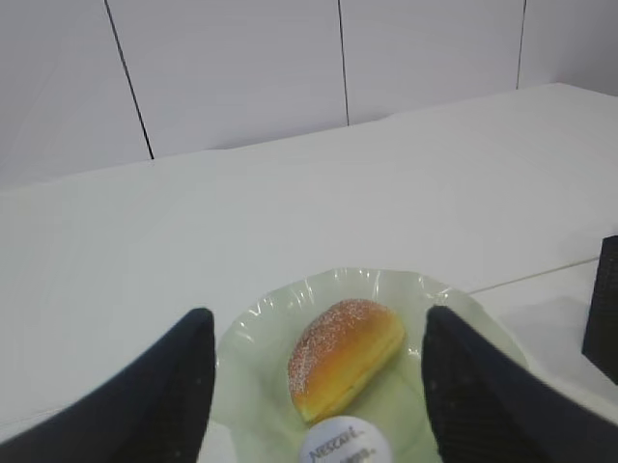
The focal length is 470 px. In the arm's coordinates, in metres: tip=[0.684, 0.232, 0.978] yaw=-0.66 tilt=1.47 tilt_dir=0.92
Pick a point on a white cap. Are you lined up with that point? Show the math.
White cap: at (346, 444)
Spot straight below the gripper: below the picture
Gap right in the picture: about 0.006 m
Gap up in the picture: about 0.011 m
Picture right, in the arm's axes = (cos(yaw), sin(yaw)) = (cos(-0.66), sin(-0.66)) = (0.790, -0.613)
Picture up, in the arm's axes = (-sin(yaw), cos(yaw)) = (0.613, 0.790)
Move = gap right * picture right + gap up * picture up = 0.006 * (0.790, -0.613) + 0.011 * (0.613, 0.790) = (0.011, 0.005) m
Goal = tip + move = (0.684, 0.232) + (0.011, 0.005) = (0.695, 0.237) m
Distance to move = sqrt(0.011^2 + 0.005^2) = 0.012 m
Lined up (within 0.02 m)? 0.012 < 0.02, so yes
